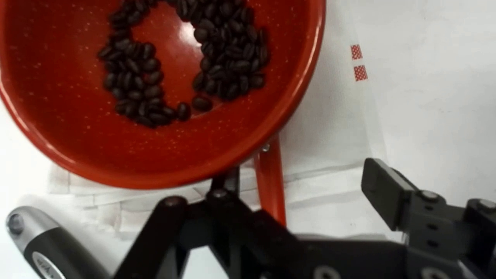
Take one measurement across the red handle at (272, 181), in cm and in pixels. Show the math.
Actual size ≈ 1.6 cm
Opposite edges: (257, 183), (283, 180)
Apparent size = √((283 - 257)² + (183 - 180)²) = 26 px
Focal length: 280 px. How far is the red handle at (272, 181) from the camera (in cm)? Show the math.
Distance from the camera = focal length × actual size / apparent size = 280 × 1.6 / 26 = 17.2 cm
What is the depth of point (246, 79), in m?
0.18
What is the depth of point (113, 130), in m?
0.18
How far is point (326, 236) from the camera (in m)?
0.20
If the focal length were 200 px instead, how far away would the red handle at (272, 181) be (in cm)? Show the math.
Distance from the camera = focal length × actual size / apparent size = 200 × 1.6 / 26 = 12.3 cm
